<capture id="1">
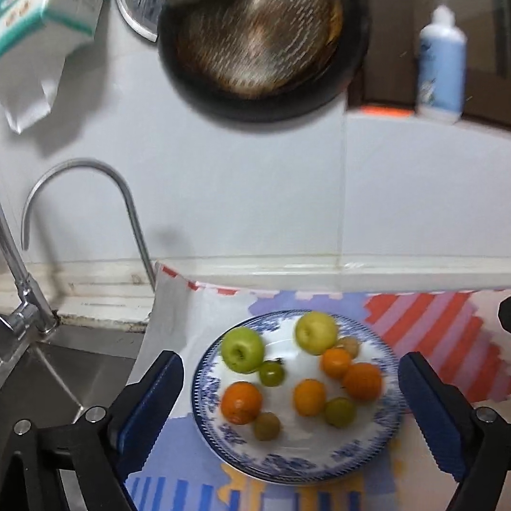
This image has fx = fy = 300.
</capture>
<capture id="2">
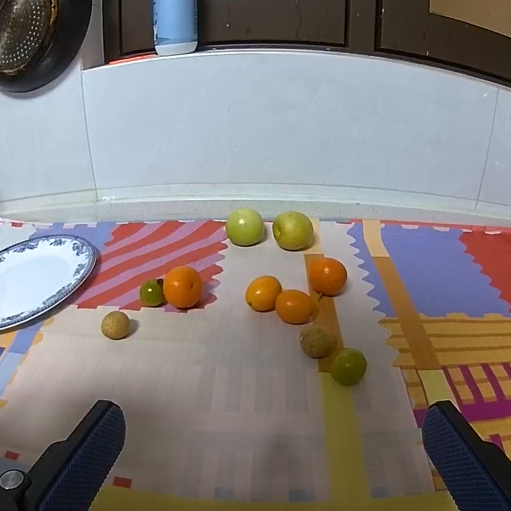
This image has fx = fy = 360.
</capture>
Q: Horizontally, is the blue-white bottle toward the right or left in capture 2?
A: Left.
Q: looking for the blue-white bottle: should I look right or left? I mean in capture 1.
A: Right.
